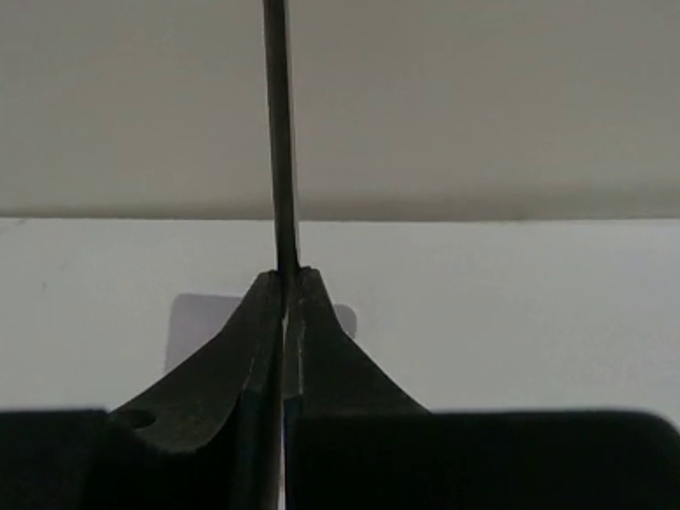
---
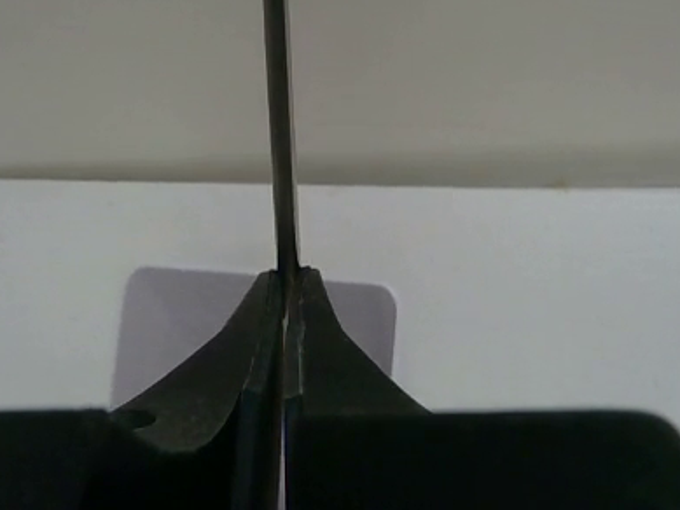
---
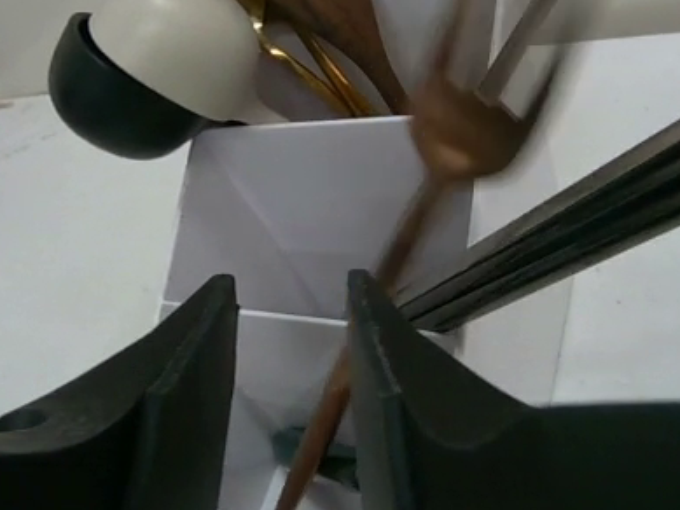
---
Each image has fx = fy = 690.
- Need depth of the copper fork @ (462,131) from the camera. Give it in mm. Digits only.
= 162
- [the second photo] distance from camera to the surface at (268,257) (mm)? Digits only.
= 389
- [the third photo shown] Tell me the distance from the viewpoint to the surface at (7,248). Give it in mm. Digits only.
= 436
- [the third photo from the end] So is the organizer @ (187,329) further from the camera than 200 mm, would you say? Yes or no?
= yes
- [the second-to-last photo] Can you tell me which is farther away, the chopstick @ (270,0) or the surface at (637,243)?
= surface at (637,243)
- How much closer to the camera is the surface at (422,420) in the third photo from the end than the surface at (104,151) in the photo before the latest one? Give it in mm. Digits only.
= 384
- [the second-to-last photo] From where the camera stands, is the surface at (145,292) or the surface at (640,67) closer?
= surface at (145,292)
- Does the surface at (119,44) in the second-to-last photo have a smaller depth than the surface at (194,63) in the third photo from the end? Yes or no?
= yes
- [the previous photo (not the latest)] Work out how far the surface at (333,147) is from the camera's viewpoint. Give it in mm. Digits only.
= 395
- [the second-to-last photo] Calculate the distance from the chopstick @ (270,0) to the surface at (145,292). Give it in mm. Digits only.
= 151
